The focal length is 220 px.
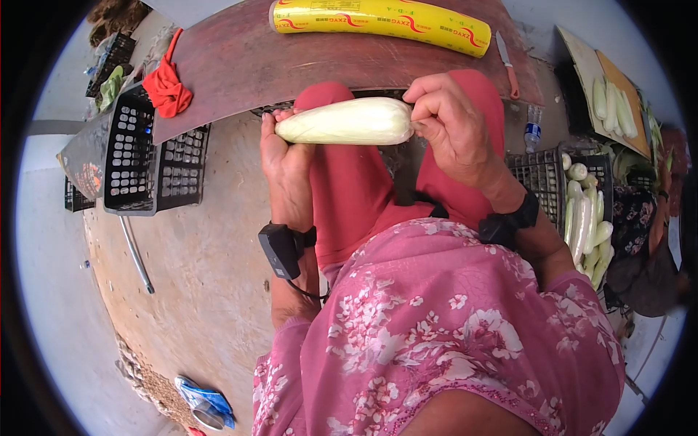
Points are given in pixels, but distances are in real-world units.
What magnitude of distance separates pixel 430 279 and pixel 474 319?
66 mm

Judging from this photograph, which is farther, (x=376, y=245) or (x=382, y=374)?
(x=376, y=245)

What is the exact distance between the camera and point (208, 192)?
2.332 feet

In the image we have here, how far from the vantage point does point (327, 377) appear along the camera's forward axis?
0.15 m

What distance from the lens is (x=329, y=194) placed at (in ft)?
1.10

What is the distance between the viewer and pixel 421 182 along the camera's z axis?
422 millimetres

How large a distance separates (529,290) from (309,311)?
29.0 centimetres

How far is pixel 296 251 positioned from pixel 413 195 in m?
0.30

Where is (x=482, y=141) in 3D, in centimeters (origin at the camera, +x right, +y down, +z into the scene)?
(10.8, -7.2, 16.1)

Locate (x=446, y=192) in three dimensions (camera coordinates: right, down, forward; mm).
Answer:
(155, -57, 368)

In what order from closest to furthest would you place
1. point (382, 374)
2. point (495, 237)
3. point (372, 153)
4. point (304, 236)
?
point (382, 374) → point (495, 237) → point (304, 236) → point (372, 153)

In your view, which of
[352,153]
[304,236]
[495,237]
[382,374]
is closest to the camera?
[382,374]

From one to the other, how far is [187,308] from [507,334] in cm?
121.6

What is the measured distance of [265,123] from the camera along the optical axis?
278 mm

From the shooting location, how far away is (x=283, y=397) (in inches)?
6.28

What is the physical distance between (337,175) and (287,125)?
0.11 metres

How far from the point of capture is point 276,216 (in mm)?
283

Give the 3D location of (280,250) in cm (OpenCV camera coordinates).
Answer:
(-8.9, 3.0, 24.7)

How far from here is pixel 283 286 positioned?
0.31 meters

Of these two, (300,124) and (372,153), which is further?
(372,153)

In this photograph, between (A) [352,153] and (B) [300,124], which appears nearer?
(B) [300,124]

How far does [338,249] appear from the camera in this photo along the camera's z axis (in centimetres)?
37.3

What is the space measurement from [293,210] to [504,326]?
26.3 centimetres
